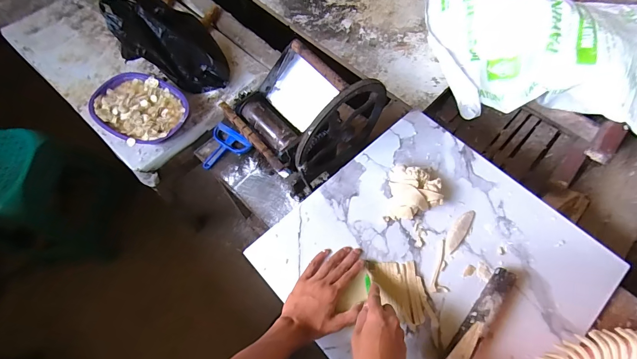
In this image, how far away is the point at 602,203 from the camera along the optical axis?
94.1 centimetres

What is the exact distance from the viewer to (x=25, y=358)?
1293 mm

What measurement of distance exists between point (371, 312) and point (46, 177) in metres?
1.31

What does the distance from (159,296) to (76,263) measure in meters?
0.40

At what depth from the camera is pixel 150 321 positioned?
1.59 metres

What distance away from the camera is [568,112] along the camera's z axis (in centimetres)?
103.3

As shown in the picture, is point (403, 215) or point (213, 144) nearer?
point (403, 215)

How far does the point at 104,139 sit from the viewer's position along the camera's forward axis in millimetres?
1041

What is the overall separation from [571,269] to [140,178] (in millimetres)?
1095

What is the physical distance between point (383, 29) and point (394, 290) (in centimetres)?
96.3

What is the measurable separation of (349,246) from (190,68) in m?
0.79

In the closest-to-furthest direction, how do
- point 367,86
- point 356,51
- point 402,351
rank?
point 402,351, point 367,86, point 356,51

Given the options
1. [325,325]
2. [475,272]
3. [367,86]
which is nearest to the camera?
[325,325]

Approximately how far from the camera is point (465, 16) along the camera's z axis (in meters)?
1.01

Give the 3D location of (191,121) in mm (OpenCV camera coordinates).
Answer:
(-412, -187, 1058)

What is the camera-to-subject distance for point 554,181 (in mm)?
1019

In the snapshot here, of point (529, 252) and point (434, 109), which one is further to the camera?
point (434, 109)

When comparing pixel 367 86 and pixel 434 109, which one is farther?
pixel 434 109

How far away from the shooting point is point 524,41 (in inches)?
36.94

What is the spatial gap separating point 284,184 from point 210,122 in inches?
14.06

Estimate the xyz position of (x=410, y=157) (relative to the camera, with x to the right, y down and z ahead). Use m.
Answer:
(0.197, -0.048, 0.698)

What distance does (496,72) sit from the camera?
100.5cm

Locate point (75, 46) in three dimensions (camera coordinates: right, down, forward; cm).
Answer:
(-90.7, -49.6, 121.6)
